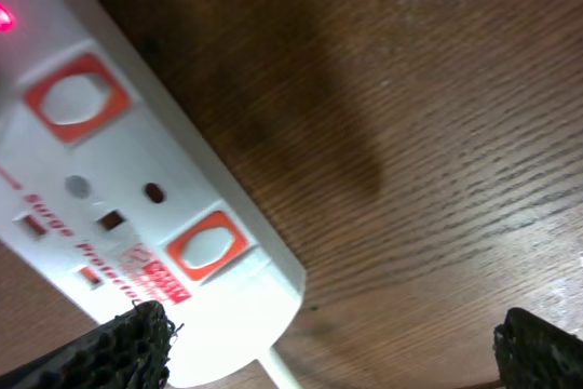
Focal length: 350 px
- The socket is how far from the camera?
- 10.2 cm
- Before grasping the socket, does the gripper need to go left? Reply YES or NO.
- YES
